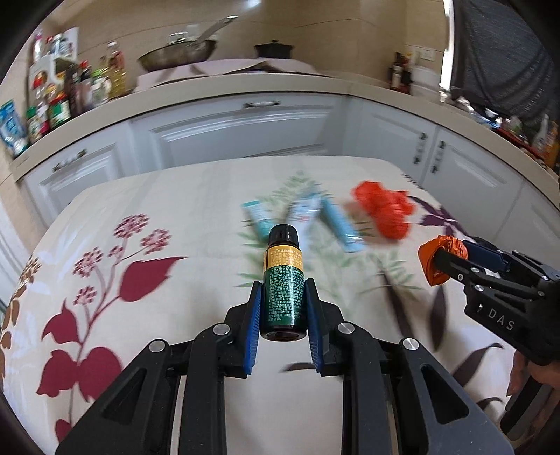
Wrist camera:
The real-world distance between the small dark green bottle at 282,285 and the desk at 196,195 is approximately 9.8 inches.
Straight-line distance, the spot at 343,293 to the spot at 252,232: 4.7 inches.
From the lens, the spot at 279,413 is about 4.3 inches away.
